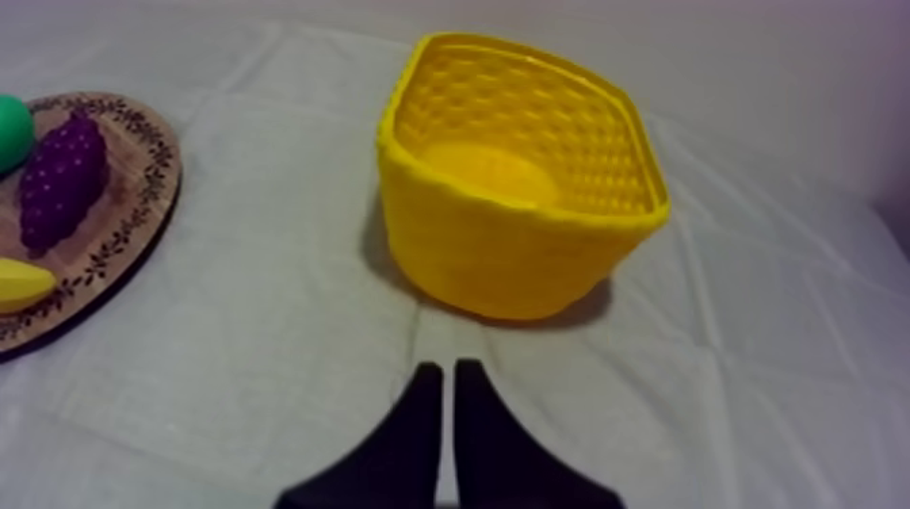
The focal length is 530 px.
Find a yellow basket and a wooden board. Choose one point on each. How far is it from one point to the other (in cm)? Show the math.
Yellow basket: pixel (494, 226), depth ≈ 27.1 cm
Wooden board: pixel (90, 260), depth ≈ 27.9 cm
Difference across the image ≈ 26.3 cm
Depth difference = 27.9 − 27.1 = 0.8 cm
Straight-line distance = √(difference across the image² + depth difference²) = √(26.3² + 0.8²) = 26.3 cm
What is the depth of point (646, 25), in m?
0.58
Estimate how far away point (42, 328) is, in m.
0.24
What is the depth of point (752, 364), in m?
0.37
